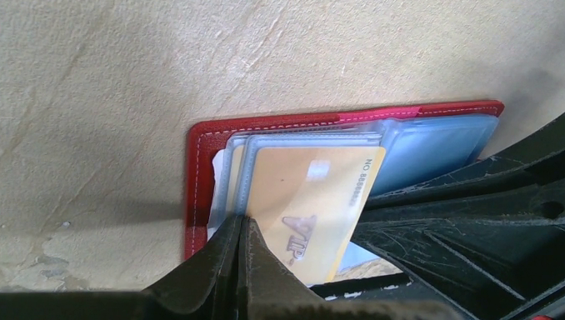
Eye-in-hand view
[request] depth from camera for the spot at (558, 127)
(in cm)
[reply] 16.3 centimeters.
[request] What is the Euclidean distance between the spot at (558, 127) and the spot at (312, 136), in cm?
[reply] 11.3 centimeters.
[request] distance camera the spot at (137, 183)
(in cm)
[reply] 12.2 centimeters.
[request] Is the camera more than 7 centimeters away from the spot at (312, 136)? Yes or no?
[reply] Yes.
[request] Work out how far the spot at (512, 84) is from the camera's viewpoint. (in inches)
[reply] 7.4 inches.
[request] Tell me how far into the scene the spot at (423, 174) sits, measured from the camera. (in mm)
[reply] 185 millimeters.
